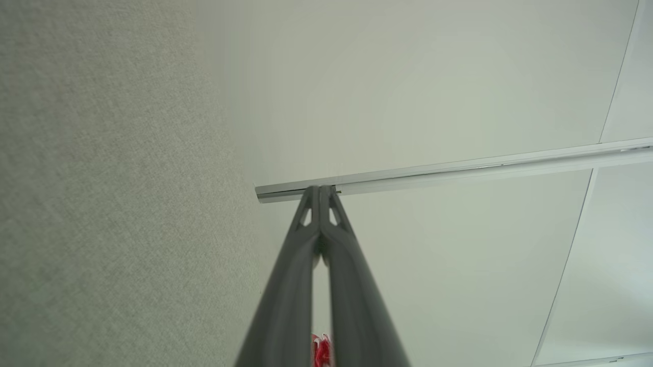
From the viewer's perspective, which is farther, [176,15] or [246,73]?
[246,73]

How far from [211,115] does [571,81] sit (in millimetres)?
849

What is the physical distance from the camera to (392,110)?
66.6 cm

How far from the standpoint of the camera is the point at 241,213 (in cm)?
35.9

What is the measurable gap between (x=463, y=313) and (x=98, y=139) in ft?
3.943

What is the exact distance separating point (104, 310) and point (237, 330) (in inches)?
6.98

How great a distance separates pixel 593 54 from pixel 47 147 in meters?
0.985

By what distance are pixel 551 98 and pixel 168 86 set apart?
2.795ft

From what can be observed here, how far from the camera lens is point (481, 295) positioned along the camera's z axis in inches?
36.25

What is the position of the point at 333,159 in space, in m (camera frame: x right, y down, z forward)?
(0.024, -0.048, 0.731)

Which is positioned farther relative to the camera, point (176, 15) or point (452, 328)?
point (452, 328)

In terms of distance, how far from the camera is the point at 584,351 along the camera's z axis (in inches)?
38.83

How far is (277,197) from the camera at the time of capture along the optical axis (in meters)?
0.797

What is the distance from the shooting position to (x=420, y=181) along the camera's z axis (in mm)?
750

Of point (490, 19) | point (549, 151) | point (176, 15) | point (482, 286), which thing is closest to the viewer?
point (176, 15)

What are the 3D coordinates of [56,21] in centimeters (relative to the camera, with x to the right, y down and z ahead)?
(-16.8, -9.7, 14.5)

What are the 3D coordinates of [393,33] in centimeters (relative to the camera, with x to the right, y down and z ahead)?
(16.1, -33.9, 59.2)

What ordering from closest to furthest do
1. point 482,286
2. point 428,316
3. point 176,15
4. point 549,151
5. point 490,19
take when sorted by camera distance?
point 176,15
point 490,19
point 549,151
point 482,286
point 428,316

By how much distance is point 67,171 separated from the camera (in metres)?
0.143

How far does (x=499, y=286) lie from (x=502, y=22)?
86.3 centimetres

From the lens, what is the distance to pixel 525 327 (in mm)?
987

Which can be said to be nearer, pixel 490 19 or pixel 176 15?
pixel 176 15

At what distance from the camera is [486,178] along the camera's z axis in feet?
2.408
